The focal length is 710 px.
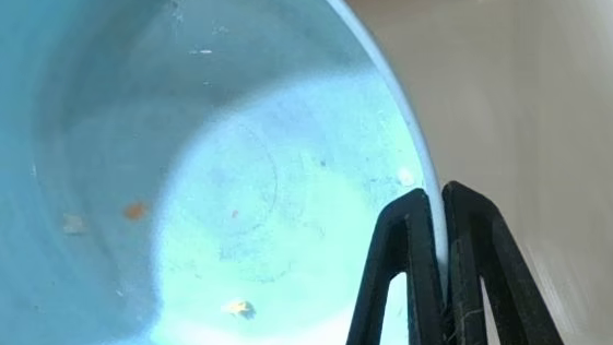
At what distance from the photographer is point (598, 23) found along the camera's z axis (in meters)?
0.815

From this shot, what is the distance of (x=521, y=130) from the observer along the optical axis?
79.5 cm

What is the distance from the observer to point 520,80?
2.738 feet

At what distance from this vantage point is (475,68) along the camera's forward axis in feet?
2.912
